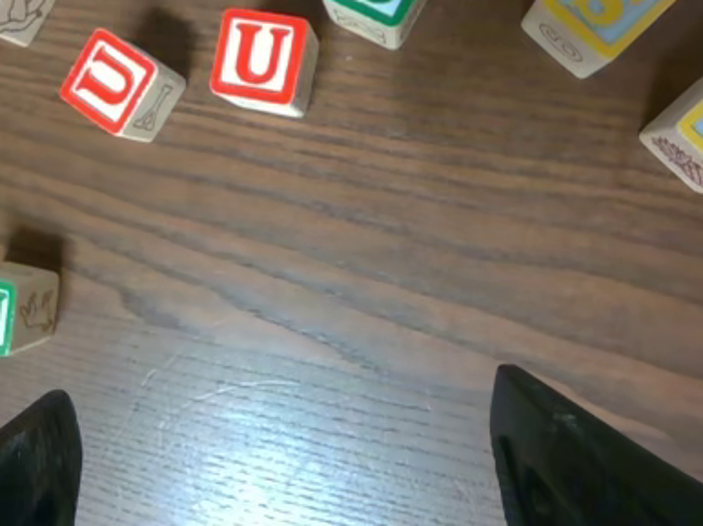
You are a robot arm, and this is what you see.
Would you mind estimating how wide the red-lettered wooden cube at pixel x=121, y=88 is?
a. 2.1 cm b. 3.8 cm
b. 3.8 cm

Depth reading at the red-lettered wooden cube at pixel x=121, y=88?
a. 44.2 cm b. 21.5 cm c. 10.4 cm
b. 21.5 cm

